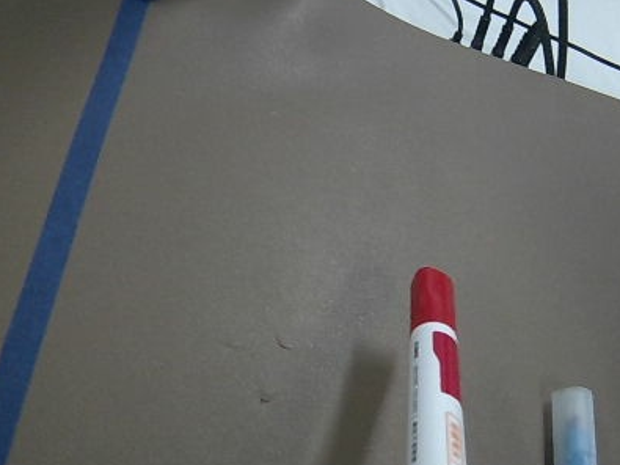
What distance is pixel (190,255) from the camera at?
roughly 26.1 cm
Say the depth of pixel (5,82).
roughly 27.9 cm
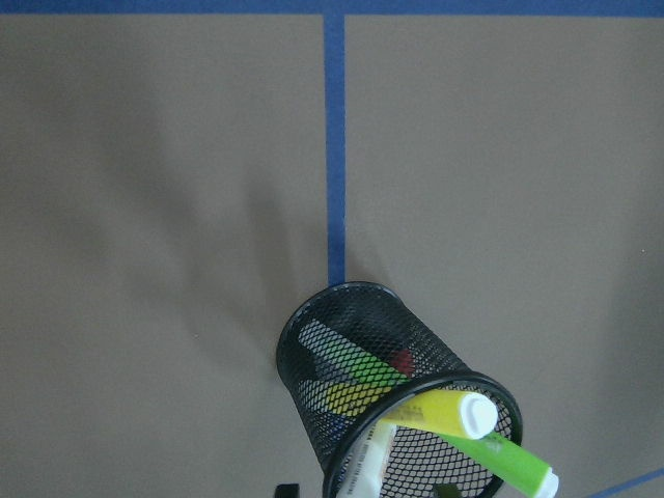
What distance is pixel (285,388) from the camera at?
roughly 27.6 cm
Say the depth of pixel (217,183).
roughly 22.1 cm
